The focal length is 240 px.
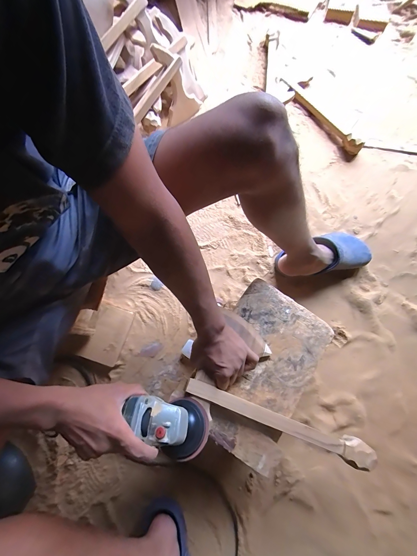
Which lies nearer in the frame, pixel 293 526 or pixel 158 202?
pixel 158 202

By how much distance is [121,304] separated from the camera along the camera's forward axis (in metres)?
0.691

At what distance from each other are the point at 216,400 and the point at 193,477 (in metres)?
0.308

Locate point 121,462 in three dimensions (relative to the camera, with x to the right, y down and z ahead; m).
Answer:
(-0.215, 0.456, 0.603)

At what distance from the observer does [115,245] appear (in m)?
0.450

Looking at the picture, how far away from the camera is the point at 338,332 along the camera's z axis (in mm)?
670

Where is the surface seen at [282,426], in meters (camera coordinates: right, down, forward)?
(0.140, 0.281, 0.459)

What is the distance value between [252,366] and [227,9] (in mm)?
1287

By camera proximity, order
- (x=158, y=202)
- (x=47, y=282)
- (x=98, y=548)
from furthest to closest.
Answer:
(x=98, y=548) > (x=47, y=282) > (x=158, y=202)

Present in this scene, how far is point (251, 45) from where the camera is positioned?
0.890 meters

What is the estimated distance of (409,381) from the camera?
2.126 ft

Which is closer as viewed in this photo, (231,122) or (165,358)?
(231,122)

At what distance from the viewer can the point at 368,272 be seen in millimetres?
711

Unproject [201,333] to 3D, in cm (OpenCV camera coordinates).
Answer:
(-1.2, 9.7, 42.6)

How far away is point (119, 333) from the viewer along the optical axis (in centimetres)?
66.1

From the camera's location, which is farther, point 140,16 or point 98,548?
point 140,16

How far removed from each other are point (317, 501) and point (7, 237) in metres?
0.813

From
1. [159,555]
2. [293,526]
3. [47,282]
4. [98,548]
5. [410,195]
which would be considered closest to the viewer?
[47,282]

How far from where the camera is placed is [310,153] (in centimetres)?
79.6

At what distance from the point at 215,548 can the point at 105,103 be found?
2.820 ft

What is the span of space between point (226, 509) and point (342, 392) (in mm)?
404

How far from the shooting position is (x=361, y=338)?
2.211ft

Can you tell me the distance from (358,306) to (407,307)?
13.4 centimetres
